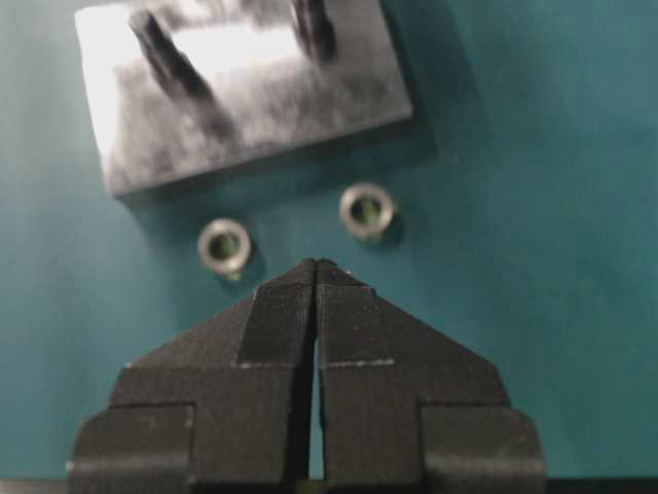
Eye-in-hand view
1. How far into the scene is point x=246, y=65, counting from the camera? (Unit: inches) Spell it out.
thirteen inches
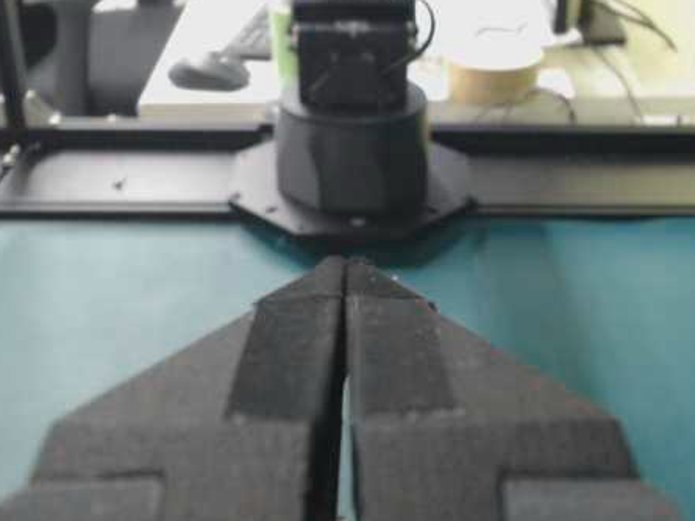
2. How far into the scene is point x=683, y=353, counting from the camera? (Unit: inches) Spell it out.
twenty-four inches
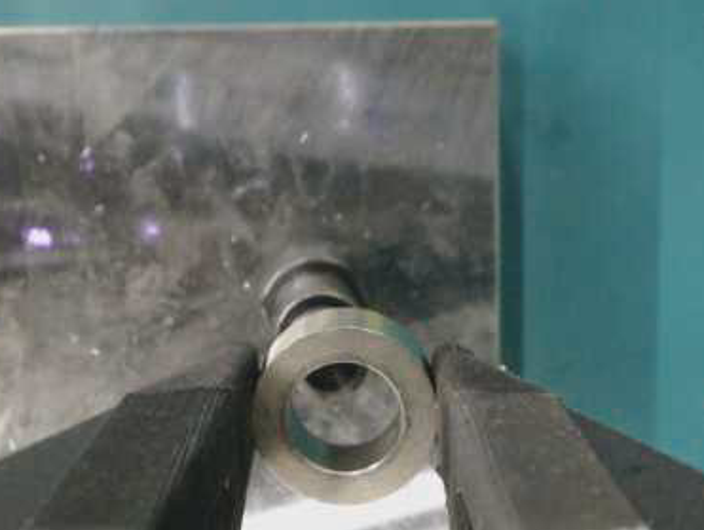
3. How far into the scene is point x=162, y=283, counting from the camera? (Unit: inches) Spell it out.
nine inches
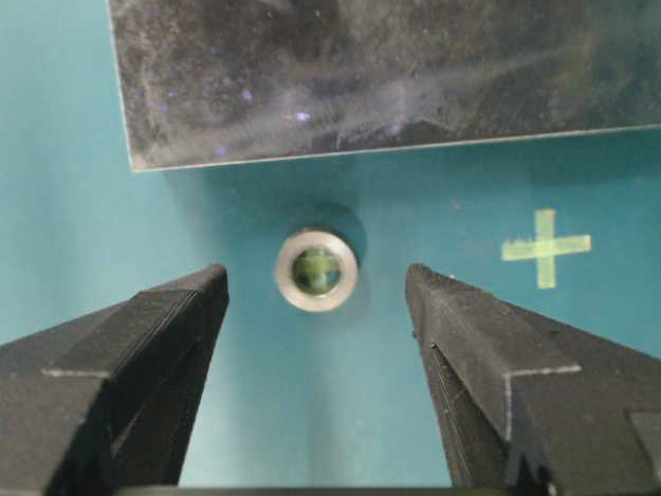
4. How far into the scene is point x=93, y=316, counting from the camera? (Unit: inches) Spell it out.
four inches
